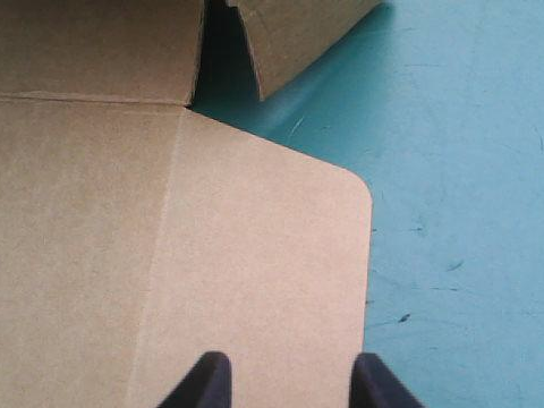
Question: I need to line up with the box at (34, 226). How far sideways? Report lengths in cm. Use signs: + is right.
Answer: -12.1

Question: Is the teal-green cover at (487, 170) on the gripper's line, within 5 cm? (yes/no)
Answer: No.

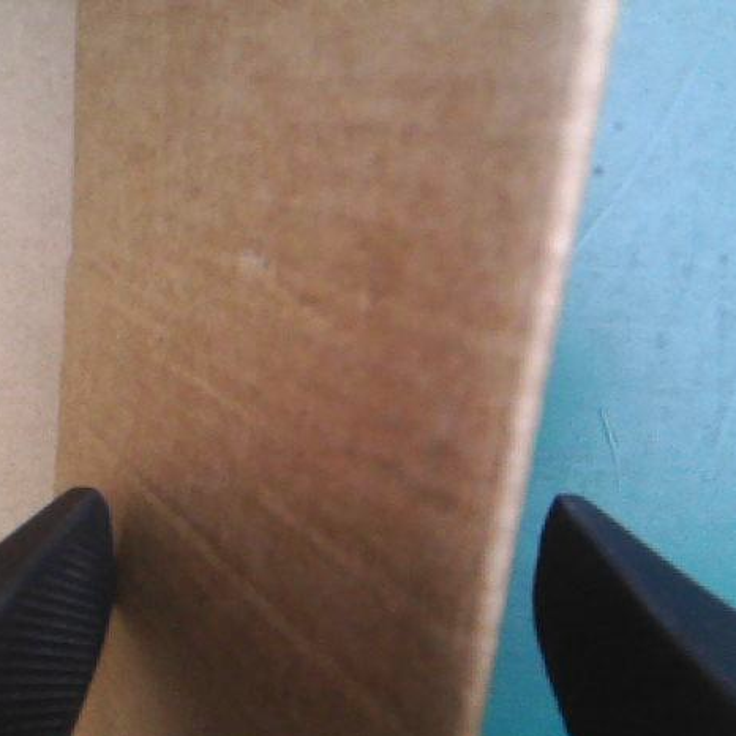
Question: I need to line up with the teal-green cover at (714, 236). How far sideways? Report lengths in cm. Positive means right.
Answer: 7.9

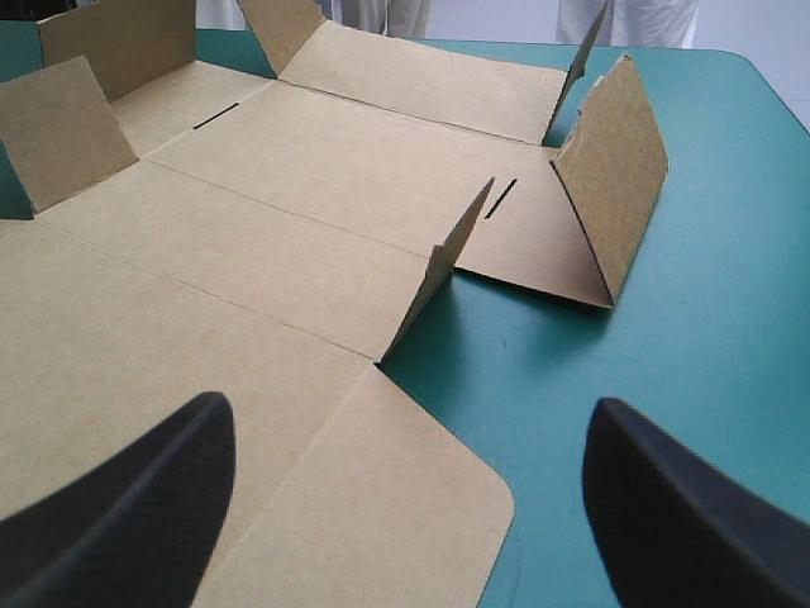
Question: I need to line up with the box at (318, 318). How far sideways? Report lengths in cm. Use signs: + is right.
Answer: -5.3

